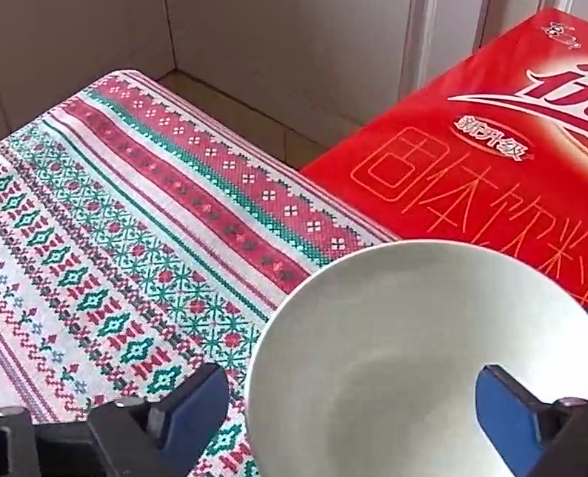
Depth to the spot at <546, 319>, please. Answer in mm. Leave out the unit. 165
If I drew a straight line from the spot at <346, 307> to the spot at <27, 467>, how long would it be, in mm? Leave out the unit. 121
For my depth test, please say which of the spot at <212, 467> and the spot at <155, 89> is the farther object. spot at <155, 89>
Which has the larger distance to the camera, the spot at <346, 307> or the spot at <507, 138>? spot at <507, 138>
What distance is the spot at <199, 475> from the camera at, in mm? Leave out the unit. 181
